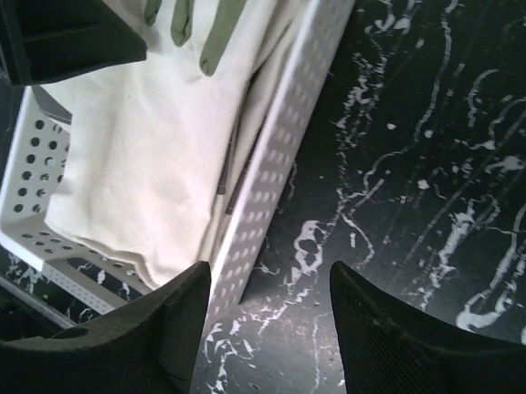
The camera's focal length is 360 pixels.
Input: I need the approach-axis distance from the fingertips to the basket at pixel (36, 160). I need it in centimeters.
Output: 15 cm
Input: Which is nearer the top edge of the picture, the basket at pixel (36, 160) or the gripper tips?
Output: the basket at pixel (36, 160)
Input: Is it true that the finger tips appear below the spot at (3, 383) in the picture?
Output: no
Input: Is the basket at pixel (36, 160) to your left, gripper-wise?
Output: yes
